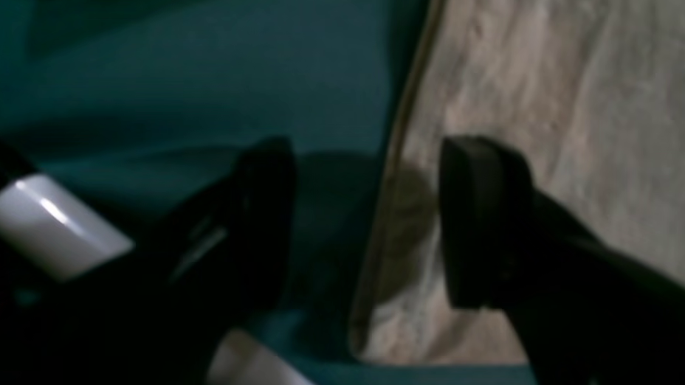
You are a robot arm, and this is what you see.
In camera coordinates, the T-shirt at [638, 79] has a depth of 121 mm.
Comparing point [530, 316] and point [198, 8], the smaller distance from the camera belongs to point [530, 316].
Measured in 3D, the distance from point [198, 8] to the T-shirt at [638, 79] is 134 mm.
